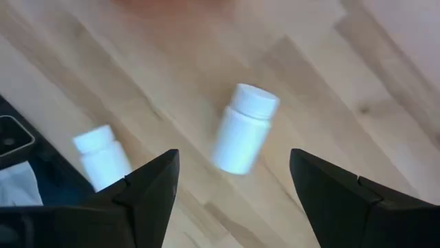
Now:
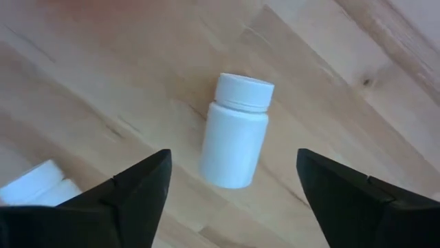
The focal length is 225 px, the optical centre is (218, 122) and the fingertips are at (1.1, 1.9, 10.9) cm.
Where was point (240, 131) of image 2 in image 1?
[245, 131]
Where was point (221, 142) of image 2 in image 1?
[229, 136]
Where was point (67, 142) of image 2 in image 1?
[121, 115]
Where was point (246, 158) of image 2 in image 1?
[246, 152]
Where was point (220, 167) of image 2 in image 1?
[225, 155]
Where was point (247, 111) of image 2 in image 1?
[253, 117]
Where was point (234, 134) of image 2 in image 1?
[239, 133]
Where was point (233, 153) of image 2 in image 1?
[237, 146]
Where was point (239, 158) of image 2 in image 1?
[241, 151]
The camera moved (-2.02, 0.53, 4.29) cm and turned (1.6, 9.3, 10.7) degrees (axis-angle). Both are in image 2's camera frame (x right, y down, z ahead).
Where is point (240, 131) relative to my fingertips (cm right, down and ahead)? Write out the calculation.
Match in image 1: (245, 131)
Lens distortion: small
With the camera's turn undone = (245, 131) rotated by (-1.6, -9.3, -10.7) degrees = (210, 135)
Shift in x = 210 - 240 = -30 px
Pixels from centre = 210 - 218 = -8 px
Depth = (focal length * move right - pixels from centre * move ahead) / shift = (225 * (-2.02) - (-8) * 4.29) / (-30) = (-454.5 - (-34.32)) / (-30) = -420.18 / (-30) = 14.0 cm
Right of the camera = (x - centre x) * depth / focal length = (240 - 218) * 14.0 / 225 = 1.4 cm
Down from the camera = (y - centre y) * depth / focal length = (131 - 122) * 14.0 / 225 = 0.6 cm
From the fingertips = (right, down, depth) - fingertips = (1.4, 0.6, 14.0) - (1.1, 1.9, 10.9) = (0.3, -1.3, 3.1) cm
Between the fingers? no
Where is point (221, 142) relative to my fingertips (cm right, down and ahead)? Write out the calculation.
Match in image 1: (229, 136)
Lens distortion: small
With the camera's turn undone = (229, 136) rotated by (-1.6, -9.3, -10.7) degrees = (196, 143)
Shift in x = 196 - 221 = -25 px
Pixels from centre = 196 - 218 = -22 px
Depth = (focal length * move right - pixels from centre * move ahead) / shift = (225 * (-2.02) - (-22) * 4.29) / (-25) = (-454.5 - (-94.38)) / (-25) = -360.12 / (-25) = 14.4 cm
Right of the camera = (x - centre x) * depth / focal length = (221 - 218) * 14.4 / 225 = 0.2 cm
Down from the camera = (y - centre y) * depth / focal length = (142 - 122) * 14.4 / 225 = 1.3 cm
From the fingertips = (right, down, depth) - fingertips = (0.2, 1.3, 14.4) - (1.1, 1.9, 10.9) = (-0.9, -0.6, 3.5) cm
Between the fingers? no
